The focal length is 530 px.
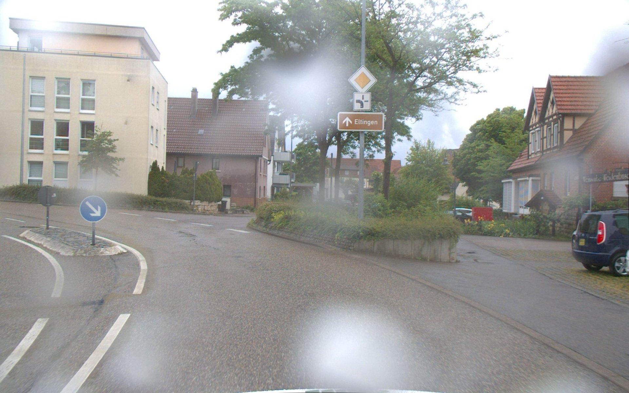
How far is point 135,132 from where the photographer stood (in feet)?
122

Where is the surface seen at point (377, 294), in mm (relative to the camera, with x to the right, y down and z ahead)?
(880, 1457, 8004)

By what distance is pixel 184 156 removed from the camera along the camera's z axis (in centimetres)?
5005

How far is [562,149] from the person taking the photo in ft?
98.6

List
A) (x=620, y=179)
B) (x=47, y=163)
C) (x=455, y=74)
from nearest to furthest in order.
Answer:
1. (x=455, y=74)
2. (x=620, y=179)
3. (x=47, y=163)

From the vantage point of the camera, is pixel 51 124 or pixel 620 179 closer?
pixel 620 179

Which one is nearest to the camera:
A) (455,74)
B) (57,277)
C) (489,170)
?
(57,277)

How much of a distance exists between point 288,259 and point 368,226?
2.56 metres

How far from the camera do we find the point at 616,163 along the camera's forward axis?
26413mm

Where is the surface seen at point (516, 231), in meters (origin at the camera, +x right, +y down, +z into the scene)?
(11.09, 2.06, 29.77)

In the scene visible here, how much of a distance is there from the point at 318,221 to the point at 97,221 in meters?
5.98

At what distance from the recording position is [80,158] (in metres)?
36.7

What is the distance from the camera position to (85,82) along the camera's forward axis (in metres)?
36.8

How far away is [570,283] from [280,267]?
20.3 ft

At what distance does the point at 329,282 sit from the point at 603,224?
27.5 ft

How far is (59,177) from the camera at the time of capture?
36694 millimetres

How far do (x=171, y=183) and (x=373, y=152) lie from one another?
15.9 m

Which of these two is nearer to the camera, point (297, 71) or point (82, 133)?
point (297, 71)

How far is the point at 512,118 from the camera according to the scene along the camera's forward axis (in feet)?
159

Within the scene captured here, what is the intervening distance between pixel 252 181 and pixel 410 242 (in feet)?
123

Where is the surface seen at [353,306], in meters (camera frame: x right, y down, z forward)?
(0.46, 1.46, 7.16)

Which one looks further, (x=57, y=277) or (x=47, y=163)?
(x=47, y=163)

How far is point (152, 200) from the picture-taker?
107ft
